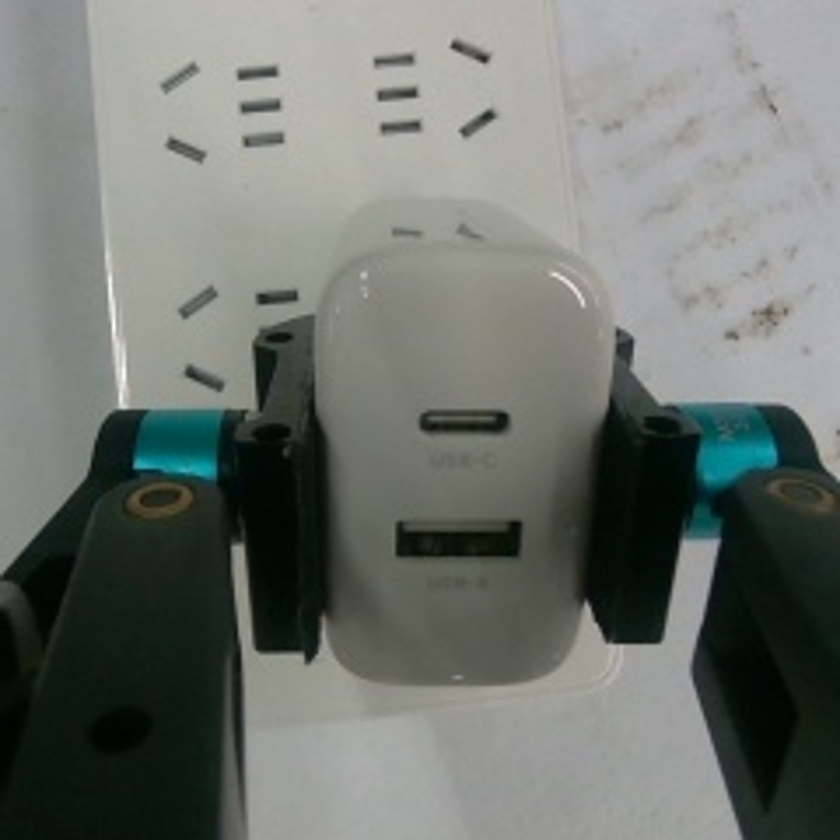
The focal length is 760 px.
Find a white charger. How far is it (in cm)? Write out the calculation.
Pixel: (463, 309)
Endpoints: (327, 442), (596, 442)
Size in the image = 596 - 327 = 269 px
True size: about 3.0 cm
Depth = focal length * true size / size in the image = 760 * 3.0 / 269 = 8.5 cm
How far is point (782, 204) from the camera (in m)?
0.169
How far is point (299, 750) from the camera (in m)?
0.161
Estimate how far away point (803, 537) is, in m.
0.065
